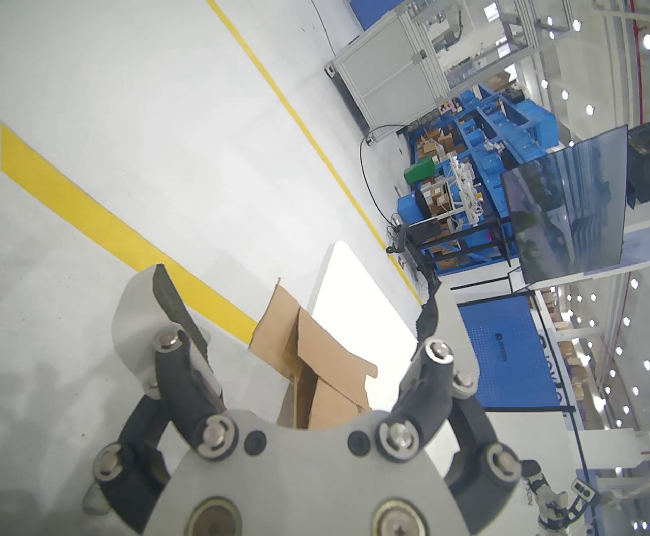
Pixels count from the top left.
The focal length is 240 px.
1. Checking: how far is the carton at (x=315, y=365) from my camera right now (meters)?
approximately 0.25 metres
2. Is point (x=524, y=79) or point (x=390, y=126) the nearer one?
point (x=390, y=126)
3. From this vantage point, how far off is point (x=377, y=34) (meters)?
approximately 2.20 metres
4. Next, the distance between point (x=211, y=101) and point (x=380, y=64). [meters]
approximately 2.17 metres
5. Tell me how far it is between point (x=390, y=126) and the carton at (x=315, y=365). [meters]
approximately 3.23 metres
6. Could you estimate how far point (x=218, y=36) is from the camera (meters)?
approximately 1.25 metres
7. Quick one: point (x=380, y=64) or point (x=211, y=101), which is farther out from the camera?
point (x=380, y=64)
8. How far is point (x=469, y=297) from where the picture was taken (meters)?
approximately 3.74 metres
